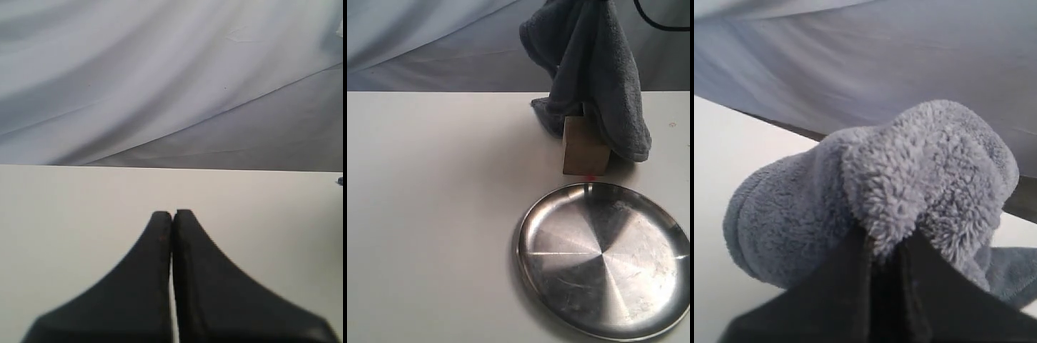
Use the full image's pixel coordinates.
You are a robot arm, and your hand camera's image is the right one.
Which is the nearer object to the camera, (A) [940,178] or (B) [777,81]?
(A) [940,178]

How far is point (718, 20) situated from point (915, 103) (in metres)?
0.696

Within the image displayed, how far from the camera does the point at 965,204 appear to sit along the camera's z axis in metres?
0.109

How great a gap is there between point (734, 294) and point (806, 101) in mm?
1005

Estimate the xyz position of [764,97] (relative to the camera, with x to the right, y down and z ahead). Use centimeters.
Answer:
(-40.3, -29.6, 141.9)

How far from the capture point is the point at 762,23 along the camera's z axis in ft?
3.585

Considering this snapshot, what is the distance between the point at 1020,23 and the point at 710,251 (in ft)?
2.590

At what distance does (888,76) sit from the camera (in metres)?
1.076

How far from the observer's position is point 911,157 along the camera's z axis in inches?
4.10

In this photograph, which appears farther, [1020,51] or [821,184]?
[1020,51]

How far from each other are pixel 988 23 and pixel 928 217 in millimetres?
857

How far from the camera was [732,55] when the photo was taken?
50.44 inches

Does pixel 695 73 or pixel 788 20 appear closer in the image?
pixel 788 20

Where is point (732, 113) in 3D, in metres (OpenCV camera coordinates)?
(-0.219, -0.095, 0.588)

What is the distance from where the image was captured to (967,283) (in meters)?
0.073

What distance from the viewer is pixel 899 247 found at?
3.64 inches

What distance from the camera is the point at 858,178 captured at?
100 mm
